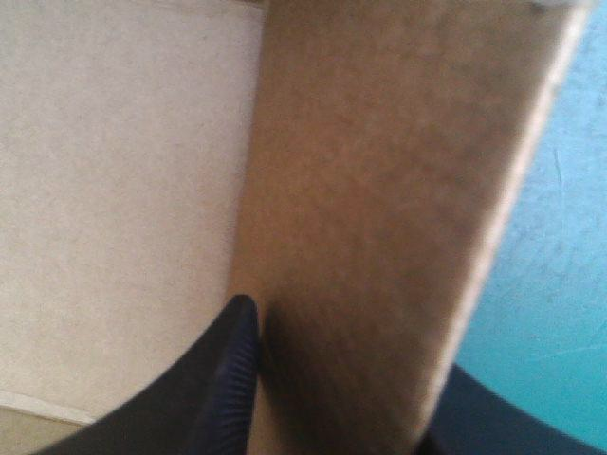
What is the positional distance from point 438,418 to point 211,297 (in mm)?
121

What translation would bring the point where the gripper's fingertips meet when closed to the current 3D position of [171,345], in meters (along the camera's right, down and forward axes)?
(-0.052, 0.022, 0.059)

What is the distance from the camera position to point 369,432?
8.0cm

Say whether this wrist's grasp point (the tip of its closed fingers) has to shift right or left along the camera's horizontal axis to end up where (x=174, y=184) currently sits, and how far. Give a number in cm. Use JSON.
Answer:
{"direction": "left", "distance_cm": 4.7}

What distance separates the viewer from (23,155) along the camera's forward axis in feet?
0.540

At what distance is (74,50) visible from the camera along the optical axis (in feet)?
0.508

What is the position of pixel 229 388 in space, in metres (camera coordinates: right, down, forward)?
(-0.013, 0.033, 0.085)

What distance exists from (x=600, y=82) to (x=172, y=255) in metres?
0.156

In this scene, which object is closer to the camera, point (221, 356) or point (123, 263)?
point (221, 356)

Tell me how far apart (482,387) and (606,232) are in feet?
0.378

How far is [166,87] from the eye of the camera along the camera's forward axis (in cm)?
15.9

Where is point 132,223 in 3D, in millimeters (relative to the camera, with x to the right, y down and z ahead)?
(-62, 6, 171)

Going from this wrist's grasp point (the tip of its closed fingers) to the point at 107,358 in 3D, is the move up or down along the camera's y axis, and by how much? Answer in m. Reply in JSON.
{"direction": "down", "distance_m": 0.028}

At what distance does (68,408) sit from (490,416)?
7.08 inches

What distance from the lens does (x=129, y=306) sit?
178 millimetres

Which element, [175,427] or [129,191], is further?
[129,191]

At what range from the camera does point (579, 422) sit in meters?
0.184

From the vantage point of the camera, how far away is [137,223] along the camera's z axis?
0.171 metres

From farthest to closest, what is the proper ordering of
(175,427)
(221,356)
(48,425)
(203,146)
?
1. (48,425)
2. (203,146)
3. (221,356)
4. (175,427)

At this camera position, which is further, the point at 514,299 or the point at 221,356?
the point at 514,299

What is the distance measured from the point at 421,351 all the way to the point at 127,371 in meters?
0.149

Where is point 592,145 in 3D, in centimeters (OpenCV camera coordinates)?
(9.5, -2.0, 15.6)

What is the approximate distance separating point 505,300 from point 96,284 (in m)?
0.151

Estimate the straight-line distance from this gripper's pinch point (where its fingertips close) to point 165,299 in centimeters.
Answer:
7.7

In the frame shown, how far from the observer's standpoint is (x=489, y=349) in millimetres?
178

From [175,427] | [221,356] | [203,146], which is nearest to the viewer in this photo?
[175,427]

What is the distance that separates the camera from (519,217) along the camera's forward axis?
0.165m
